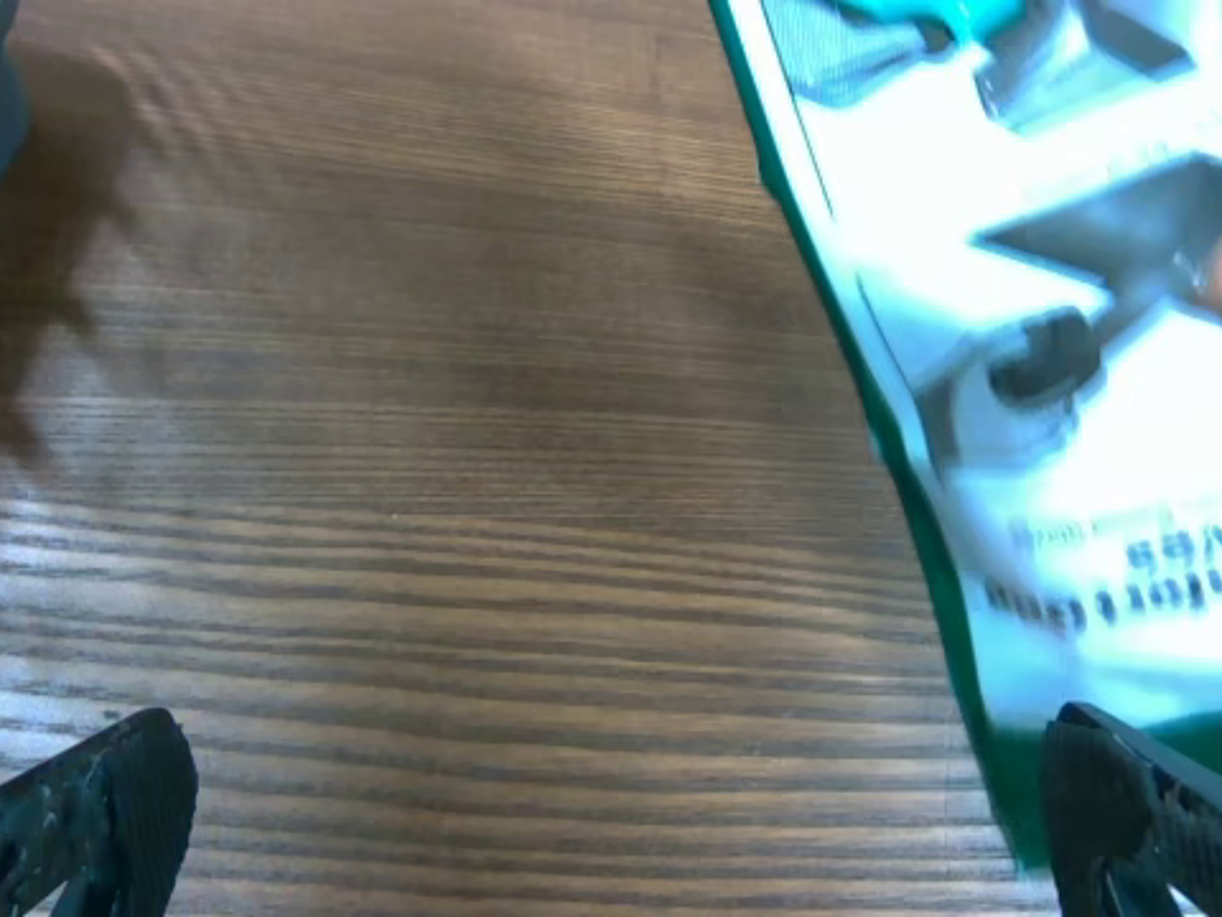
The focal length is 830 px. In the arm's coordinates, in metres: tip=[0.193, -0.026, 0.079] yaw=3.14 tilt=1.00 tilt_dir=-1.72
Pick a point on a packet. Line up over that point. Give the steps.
Packet: pixel (1103, 187)
Where the gripper would land: (519, 837)
Error right in the image ≈ 0.061 m
Error up in the image ≈ 0.072 m
Image right, in the arm's axes = (cos(yaw), sin(yaw)) = (cos(3.14), sin(3.14)) = (-1.000, 0.002)
Image up, in the arm's axes = (-sin(yaw), cos(yaw)) = (-0.002, -1.000)
Move = error right · image right + error up · image up = 0.061 · (-1.000, 0.002) + 0.072 · (-0.002, -1.000) = (-0.061, -0.072) m
Target = tip + move = (0.193, -0.026) + (-0.061, -0.072) = (0.132, -0.098) m
Distance to move = √((-0.061)² + (-0.072)²) = 0.094 m
Lined up already (within 0.02 m)? 0.094 ≥ 0.02, so no
